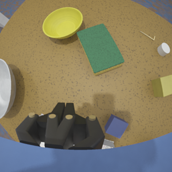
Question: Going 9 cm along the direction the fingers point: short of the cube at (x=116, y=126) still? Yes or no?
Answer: no

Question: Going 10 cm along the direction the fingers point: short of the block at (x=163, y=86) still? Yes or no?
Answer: no

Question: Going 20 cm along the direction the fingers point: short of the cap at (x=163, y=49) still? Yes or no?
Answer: no

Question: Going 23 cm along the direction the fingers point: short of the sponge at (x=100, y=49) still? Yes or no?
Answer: no

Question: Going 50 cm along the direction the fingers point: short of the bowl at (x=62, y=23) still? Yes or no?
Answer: no

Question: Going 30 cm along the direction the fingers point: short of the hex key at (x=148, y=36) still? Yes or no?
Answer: no

